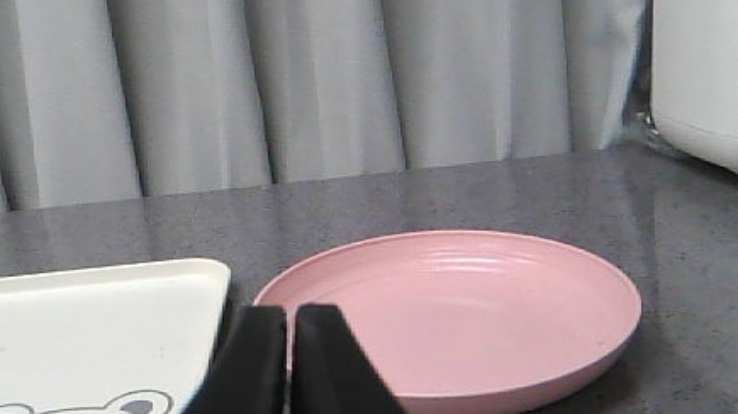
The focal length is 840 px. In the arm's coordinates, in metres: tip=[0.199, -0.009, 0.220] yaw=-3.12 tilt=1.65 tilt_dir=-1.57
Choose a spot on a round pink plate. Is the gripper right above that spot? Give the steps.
Round pink plate: at (464, 318)
Where the gripper would land: below the image
Offset right in the image: about 0.082 m
Offset up in the image: about 0.316 m
Image right, in the arm's axes = (cos(yaw), sin(yaw)) = (cos(-3.12), sin(-3.12)) = (-1.000, -0.022)
Image up, in the arm's axes = (-sin(yaw), cos(yaw)) = (0.022, -1.000)
Move = offset right * image right + offset up * image up = 0.082 * (-1.000, -0.022) + 0.316 * (0.022, -1.000) = (-0.075, -0.318) m
Goal = tip + move = (0.199, -0.009) + (-0.075, -0.318) = (0.124, -0.327) m
Distance to move = sqrt((-0.075)^2 + (-0.318)^2) = 0.327 m
Lined up (within 0.02 m)? 0.327 >= 0.02, so no
